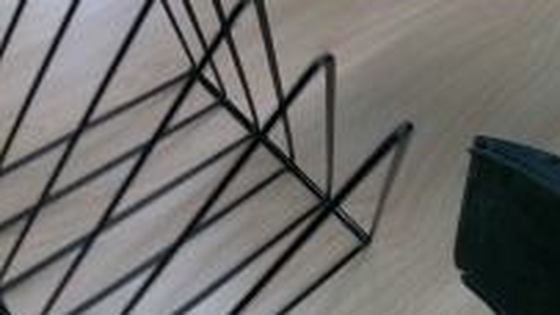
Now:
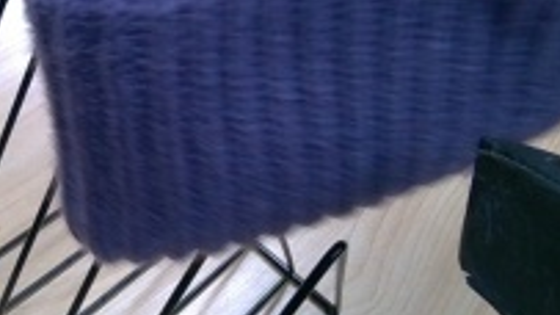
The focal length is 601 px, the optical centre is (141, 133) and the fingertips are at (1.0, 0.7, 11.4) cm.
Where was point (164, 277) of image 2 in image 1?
[200, 190]
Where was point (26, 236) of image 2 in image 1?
[69, 138]
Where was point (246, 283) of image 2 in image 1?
[281, 204]
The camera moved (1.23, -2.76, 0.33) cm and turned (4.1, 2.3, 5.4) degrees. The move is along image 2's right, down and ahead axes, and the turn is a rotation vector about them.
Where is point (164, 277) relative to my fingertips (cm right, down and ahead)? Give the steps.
Same point in image 1: (200, 190)
Lens distortion: small
Corrected for the turn = (200, 190) rotated by (-4.1, -2.3, -5.4) degrees = (183, 229)
Shift in y = 229 - 277 = -48 px
Pixels from centre = 229 - 133 = 96 px
Depth = (focal length * move down - pixels from centre * move ahead) / shift = (601 * (-2.76) - 96 * 0.33) / (-48) = (-1658.76 - 31.68) / (-48) = -1690.44 / (-48) = 35.2 cm
Right of the camera = (x - centre x) * depth / focal length = (164 - 141) * 35.2 / 601 = 1.3 cm
Down from the camera = (y - centre y) * depth / focal length = (277 - 133) * 35.2 / 601 = 8.4 cm
From the fingertips = (right, down, depth) - fingertips = (1.3, 8.4, 35.2) - (1.0, 0.7, 11.4) = (0.3, 7.7, 23.8) cm
Between the fingers? no
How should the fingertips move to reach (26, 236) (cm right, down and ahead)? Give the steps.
Same point in image 1: (69, 138)
Lens distortion: small
Corrected for the turn = (69, 138) rotated by (-4.1, -2.3, -5.4) degrees = (47, 189)
Shift in y = 189 - 236 = -47 px
Pixels from centre = 189 - 133 = 56 px
Depth = (focal length * move down - pixels from centre * move ahead) / shift = (601 * (-2.76) - 56 * 0.33) / (-47) = (-1658.76 - 18.48) / (-47) = -1677.24 / (-47) = 35.7 cm
Right of the camera = (x - centre x) * depth / focal length = (26 - 141) * 35.7 / 601 = -6.8 cm
Down from the camera = (y - centre y) * depth / focal length = (236 - 133) * 35.7 / 601 = 6.1 cm
From the fingertips = (right, down, depth) - fingertips = (-6.8, 6.1, 35.7) - (1.0, 0.7, 11.4) = (-7.8, 5.4, 24.3) cm
Between the fingers? no
